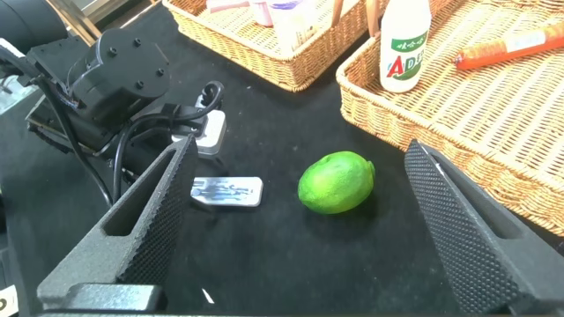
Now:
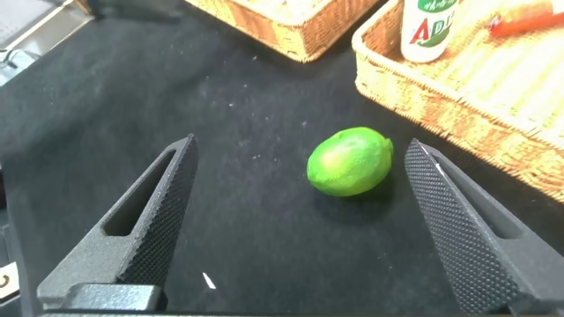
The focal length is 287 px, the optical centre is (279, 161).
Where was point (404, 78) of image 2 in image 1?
[382, 108]
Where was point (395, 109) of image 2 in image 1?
[376, 134]
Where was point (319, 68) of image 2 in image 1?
[308, 97]
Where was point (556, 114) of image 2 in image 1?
[513, 138]
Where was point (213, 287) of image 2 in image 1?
[212, 302]
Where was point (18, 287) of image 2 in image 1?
[16, 309]
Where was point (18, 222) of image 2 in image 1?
[18, 245]
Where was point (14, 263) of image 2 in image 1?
[13, 286]
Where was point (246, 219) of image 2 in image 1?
[242, 237]
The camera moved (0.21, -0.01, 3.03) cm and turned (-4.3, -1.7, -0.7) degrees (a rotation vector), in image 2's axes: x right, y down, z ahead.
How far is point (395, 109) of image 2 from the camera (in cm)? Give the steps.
Match in image 1: (376, 134)
Lens distortion: small
With the camera's turn undone = (376, 134) rotated by (4.3, 1.7, 0.7) degrees = (387, 113)
Disparity in x = 387 − 395 = -8 px, too small to triangulate
Depth ≈ 32.8 cm
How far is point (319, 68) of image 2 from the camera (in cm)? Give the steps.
Match in image 1: (308, 97)
Lens distortion: small
With the camera's turn undone = (308, 97) rotated by (4.3, 1.7, 0.7) degrees = (318, 74)
Disparity in y = 74 − 68 = 6 px, too small to triangulate
Depth ≈ 39.8 cm
